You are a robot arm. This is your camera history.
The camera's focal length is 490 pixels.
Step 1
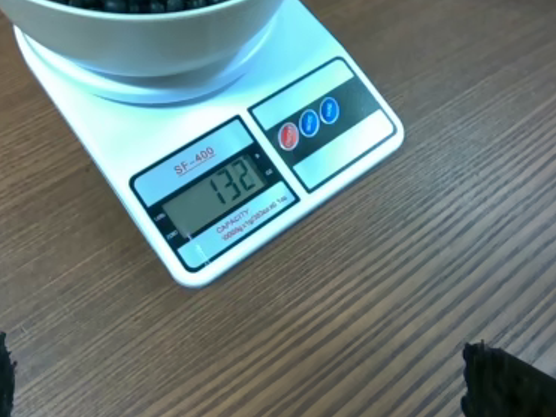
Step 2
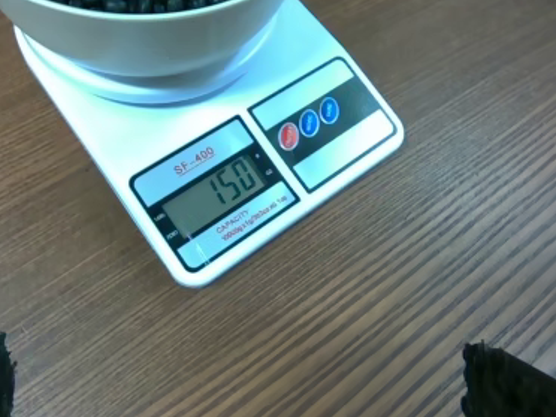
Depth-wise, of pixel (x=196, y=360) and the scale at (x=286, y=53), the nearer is pixel (x=196, y=360).
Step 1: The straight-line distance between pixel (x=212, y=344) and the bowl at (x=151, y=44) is 14.0 cm.
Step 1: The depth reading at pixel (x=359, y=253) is 26.4 cm.
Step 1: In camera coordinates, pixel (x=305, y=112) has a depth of 26.2 cm.
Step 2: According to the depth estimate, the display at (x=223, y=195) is 24.0 cm from the camera.
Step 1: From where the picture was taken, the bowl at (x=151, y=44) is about 18.1 cm away.
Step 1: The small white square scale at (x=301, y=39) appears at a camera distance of 27.6 cm.
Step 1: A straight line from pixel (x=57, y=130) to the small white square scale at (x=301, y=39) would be 14.5 cm long.
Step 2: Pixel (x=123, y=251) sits 24.1 cm from the camera.
